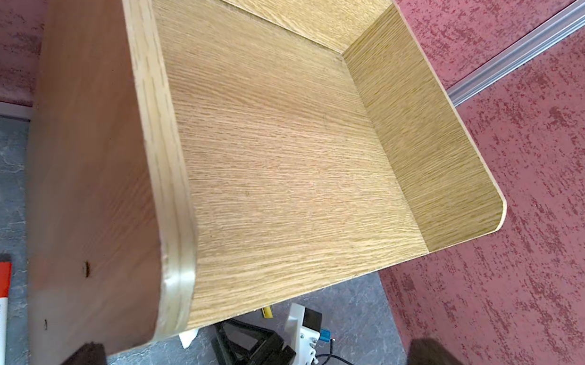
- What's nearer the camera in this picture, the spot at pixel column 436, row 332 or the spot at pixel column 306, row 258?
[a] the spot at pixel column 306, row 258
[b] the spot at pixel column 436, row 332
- a
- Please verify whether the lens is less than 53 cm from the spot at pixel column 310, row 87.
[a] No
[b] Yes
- b
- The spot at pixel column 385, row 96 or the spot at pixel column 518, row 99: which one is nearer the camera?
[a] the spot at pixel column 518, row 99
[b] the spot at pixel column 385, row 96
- b
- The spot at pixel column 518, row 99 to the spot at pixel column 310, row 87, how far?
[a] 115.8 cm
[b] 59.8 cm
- b
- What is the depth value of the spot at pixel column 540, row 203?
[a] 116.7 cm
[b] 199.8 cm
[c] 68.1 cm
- c
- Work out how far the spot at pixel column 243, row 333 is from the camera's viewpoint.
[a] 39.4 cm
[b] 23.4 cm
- a
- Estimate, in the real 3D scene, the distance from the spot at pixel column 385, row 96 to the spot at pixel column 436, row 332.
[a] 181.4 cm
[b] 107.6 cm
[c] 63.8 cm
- c
